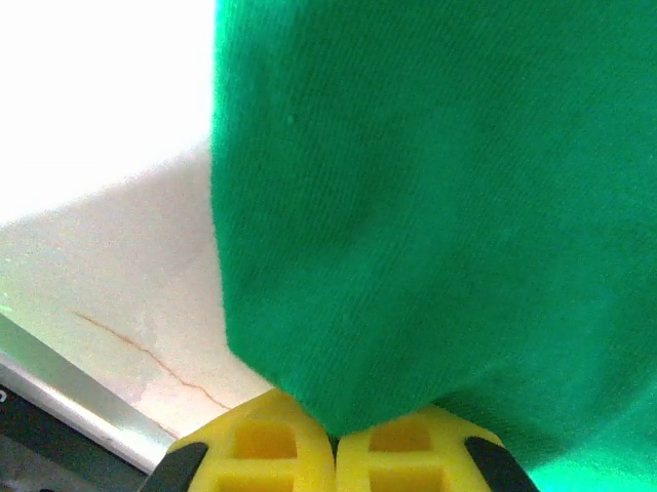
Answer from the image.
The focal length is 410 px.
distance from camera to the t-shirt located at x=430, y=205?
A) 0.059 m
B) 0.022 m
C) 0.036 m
A
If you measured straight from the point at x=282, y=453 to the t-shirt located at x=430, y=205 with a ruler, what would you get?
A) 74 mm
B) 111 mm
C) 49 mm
C
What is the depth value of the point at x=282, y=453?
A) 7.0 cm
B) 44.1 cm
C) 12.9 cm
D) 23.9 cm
A
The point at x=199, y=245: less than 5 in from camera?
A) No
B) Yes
B
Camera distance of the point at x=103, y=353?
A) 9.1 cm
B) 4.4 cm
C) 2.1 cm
A
